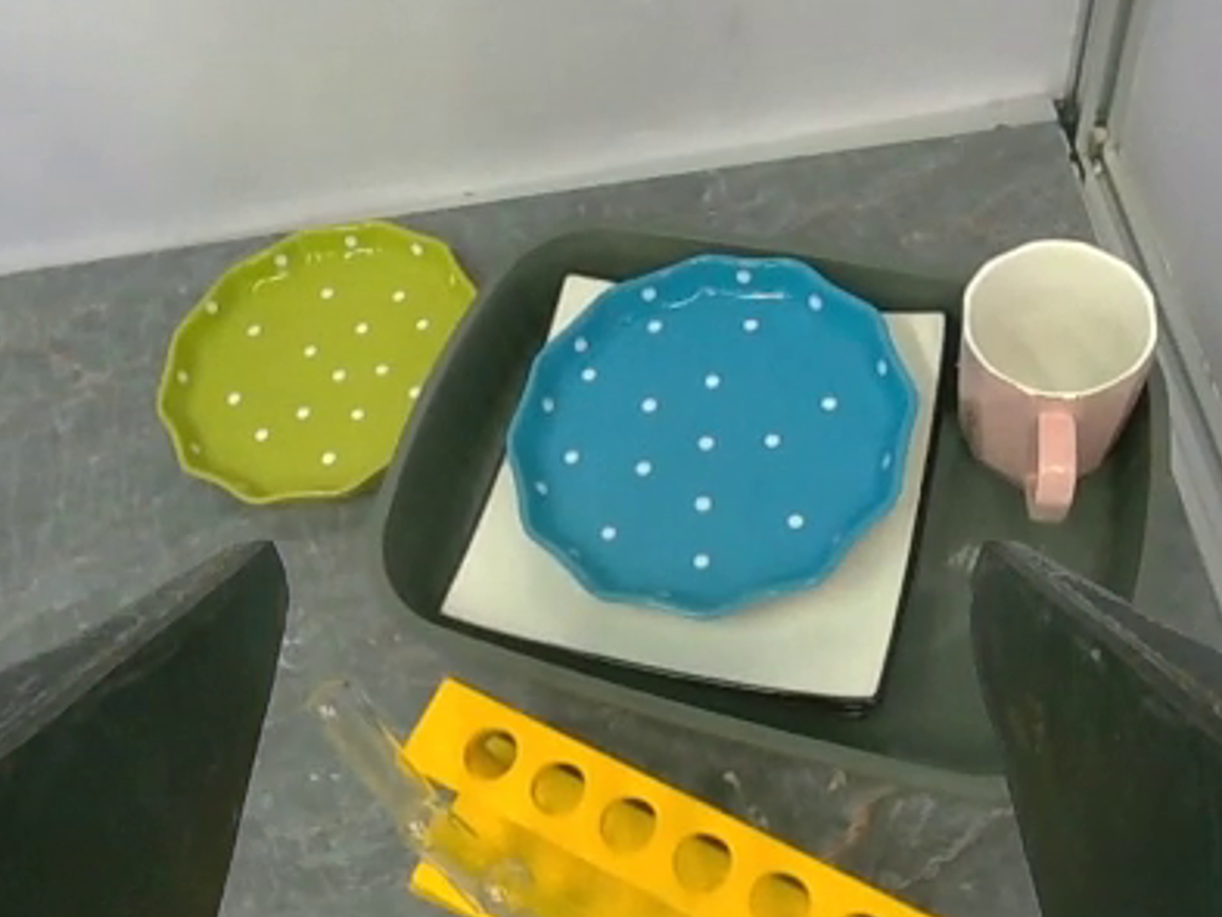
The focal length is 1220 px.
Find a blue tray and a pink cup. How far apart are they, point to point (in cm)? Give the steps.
Blue tray: at (713, 424), depth ≈ 60.0 cm
Pink cup: at (1058, 352), depth ≈ 55.7 cm
Difference in the image plane ≈ 16.0 cm
Depth difference = 60.0 − 55.7 = 4.3 cm
Total distance = √(difference in the image plane² + depth difference²) = √(16.0² + 4.3²) = 16.6 cm
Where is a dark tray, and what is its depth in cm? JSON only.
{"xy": [928, 732], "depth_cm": 55.0}
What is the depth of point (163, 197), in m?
0.787
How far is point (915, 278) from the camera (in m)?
0.616
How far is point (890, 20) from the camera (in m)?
0.714
